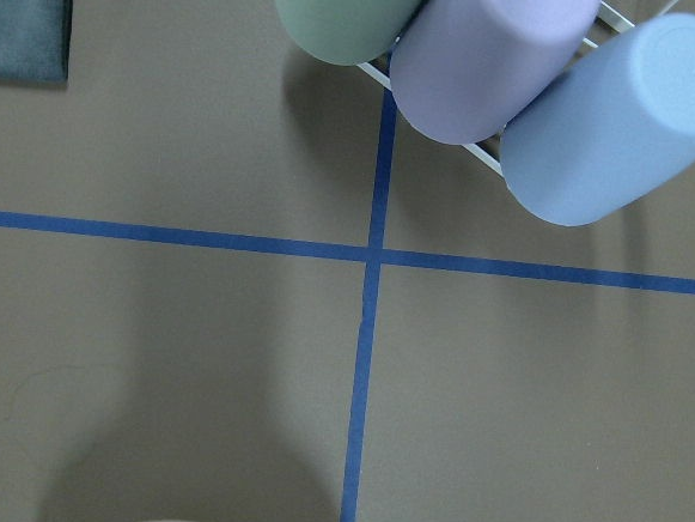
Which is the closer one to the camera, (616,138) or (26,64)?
(616,138)

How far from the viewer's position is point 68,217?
0.370 m

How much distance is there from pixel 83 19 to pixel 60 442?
28.2 centimetres

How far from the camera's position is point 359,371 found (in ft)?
1.216

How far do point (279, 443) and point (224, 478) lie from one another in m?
0.043

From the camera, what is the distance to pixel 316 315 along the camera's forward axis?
0.371 metres

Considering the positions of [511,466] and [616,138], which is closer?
[616,138]

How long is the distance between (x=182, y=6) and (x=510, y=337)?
31.3cm

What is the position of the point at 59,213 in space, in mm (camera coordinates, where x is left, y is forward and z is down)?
(192, 370, -32)

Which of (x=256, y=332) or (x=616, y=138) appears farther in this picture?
(x=256, y=332)

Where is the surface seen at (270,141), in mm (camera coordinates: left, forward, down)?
(51, 372, -80)

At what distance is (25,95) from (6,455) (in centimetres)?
24.0

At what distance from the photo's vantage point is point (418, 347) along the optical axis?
37.1 cm

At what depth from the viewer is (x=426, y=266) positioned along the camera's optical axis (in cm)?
37.2

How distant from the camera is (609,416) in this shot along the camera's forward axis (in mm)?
371

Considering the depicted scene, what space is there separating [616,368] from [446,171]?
0.575ft

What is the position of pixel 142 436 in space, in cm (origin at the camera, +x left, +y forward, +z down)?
(13.5, 36.9, 11.6)

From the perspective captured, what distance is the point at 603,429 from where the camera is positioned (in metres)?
0.371

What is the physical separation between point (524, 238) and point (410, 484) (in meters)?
0.181

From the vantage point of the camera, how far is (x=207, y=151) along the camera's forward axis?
371 millimetres

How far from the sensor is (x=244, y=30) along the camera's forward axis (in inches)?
14.67
